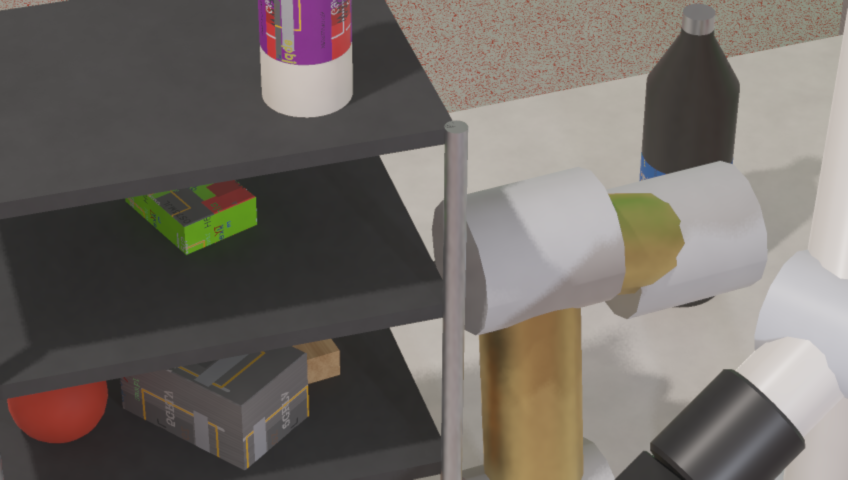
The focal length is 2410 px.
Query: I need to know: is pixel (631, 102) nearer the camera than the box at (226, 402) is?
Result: No.
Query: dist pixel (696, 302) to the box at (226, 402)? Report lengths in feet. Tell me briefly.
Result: Approximately 2.6 ft.
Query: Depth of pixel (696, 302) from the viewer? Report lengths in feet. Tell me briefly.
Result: About 7.7 ft from the camera.
